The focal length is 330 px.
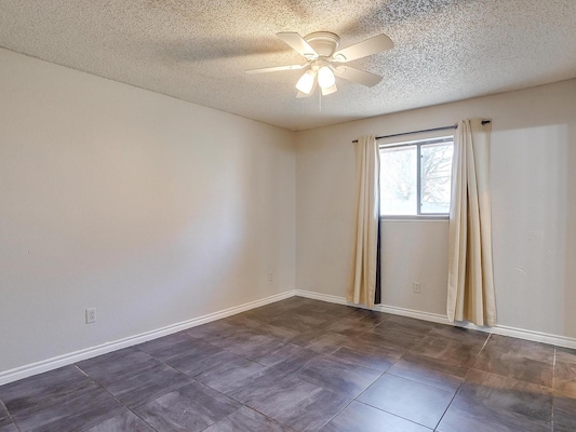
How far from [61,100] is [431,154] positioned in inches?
144

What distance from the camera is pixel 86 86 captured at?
8.83ft

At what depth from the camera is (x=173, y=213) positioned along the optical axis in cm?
331

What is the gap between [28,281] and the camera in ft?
7.77

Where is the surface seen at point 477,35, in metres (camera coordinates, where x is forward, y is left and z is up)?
(2.25, -1.23, 1.18)

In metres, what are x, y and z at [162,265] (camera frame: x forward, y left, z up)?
(3.20, 1.23, -0.48)

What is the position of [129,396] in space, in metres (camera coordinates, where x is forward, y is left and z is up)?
(2.12, 1.04, -1.18)

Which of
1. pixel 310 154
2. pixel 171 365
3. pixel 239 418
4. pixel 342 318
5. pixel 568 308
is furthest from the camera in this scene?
pixel 310 154

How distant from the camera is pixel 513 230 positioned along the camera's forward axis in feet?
10.8

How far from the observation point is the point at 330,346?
3021mm

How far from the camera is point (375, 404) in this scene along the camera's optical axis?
2097 mm

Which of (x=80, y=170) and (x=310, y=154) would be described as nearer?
(x=80, y=170)

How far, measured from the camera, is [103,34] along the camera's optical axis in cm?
215

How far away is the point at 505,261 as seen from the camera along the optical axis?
3324mm

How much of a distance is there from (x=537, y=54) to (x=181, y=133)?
121 inches

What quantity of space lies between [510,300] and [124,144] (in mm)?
3896

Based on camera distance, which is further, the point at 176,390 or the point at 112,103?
the point at 112,103

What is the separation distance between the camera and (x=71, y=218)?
2.59m

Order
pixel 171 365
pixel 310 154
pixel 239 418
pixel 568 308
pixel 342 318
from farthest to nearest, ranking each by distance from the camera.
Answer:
pixel 310 154 > pixel 342 318 > pixel 568 308 > pixel 171 365 > pixel 239 418

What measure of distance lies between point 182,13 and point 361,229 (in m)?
2.96

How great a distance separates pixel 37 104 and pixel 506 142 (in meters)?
4.07

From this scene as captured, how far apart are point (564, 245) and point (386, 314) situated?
1.82 m

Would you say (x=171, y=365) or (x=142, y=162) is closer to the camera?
(x=171, y=365)
